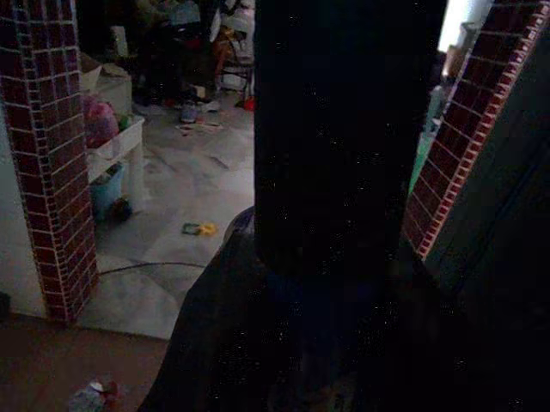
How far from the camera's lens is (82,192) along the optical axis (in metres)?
0.879

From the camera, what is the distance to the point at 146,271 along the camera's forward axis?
1165 mm

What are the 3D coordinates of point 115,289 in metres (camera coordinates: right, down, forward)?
(-0.488, 0.268, 1.079)

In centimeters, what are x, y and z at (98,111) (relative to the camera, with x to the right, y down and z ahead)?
(-51.2, -26.7, 102.1)

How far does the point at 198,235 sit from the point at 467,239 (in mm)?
940

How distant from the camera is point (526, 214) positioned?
0.706 meters

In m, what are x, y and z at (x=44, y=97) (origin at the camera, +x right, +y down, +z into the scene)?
(-0.435, -0.200, 0.664)

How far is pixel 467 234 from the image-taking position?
774 millimetres

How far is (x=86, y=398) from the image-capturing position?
0.784m

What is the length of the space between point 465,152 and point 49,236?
3.007 ft

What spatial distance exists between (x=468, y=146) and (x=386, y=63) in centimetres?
74.0

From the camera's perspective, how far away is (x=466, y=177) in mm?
714

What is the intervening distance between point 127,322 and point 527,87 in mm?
1083

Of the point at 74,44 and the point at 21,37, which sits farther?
the point at 74,44

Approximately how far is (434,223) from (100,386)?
33.38 inches

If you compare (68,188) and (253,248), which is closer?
(253,248)

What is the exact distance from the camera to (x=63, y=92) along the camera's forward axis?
72.4 cm

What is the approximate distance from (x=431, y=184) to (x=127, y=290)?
0.917m

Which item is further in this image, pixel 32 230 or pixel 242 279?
pixel 32 230

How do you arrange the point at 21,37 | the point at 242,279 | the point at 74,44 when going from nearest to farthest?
the point at 242,279 < the point at 21,37 < the point at 74,44

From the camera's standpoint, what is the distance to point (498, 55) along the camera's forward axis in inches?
25.93

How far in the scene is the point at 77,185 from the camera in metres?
0.853

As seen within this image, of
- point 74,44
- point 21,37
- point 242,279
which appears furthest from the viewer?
point 74,44
